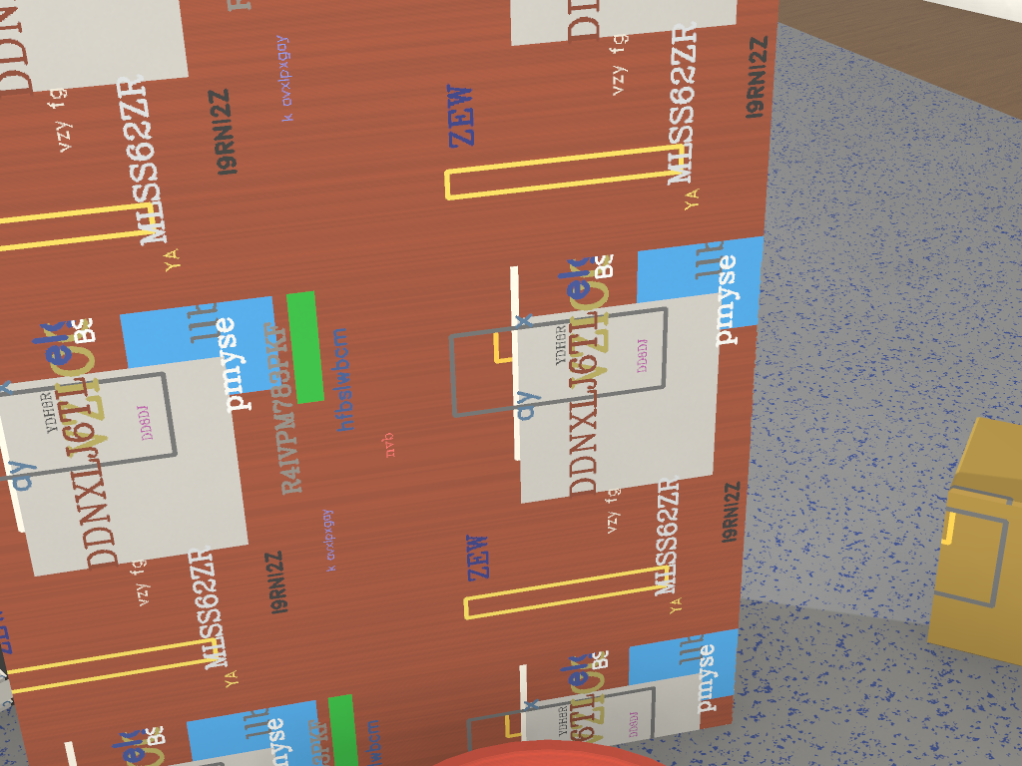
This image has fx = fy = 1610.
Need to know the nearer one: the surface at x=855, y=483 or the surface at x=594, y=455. the surface at x=594, y=455
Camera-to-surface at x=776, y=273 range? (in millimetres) about 587mm
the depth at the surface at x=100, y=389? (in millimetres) about 300mm
